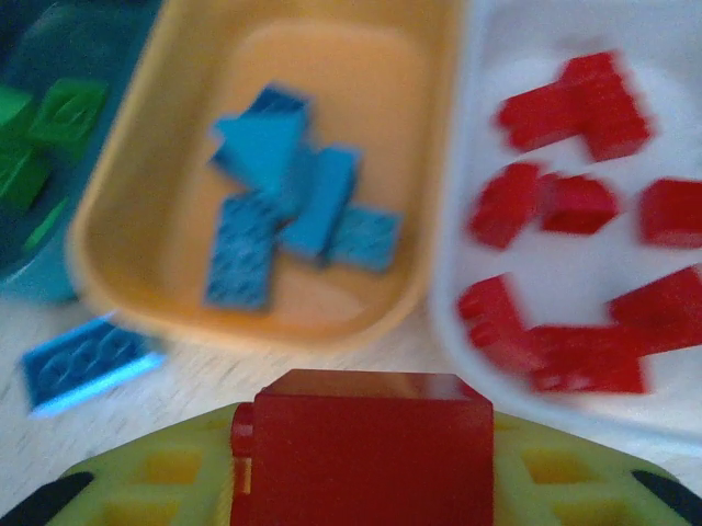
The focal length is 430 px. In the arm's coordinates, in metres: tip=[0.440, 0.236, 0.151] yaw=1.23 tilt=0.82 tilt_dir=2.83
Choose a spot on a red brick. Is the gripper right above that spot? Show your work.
Red brick: pixel (373, 439)
Spot straight below the gripper: (359, 426)
Error right in the image ≈ 0.003 m
Error up in the image ≈ -0.002 m
Image right, in the arm's axes = (cos(yaw), sin(yaw)) = (cos(1.23), sin(1.23)) = (0.334, 0.942)
Image up, in the arm's axes = (-sin(yaw), cos(yaw)) = (-0.942, 0.334)
Move = error right · image right + error up · image up = 0.003 · (0.334, 0.942) + (-0.002) · (-0.942, 0.334) = (0.003, 0.002) m
Goal = tip + move = (0.440, 0.236) + (0.003, 0.002) = (0.443, 0.238) m
Length of the move = √(0.003² + 0.002²) = 0.004 m
Lined up (within 0.02 m)? 0.004 < 0.02, so yes
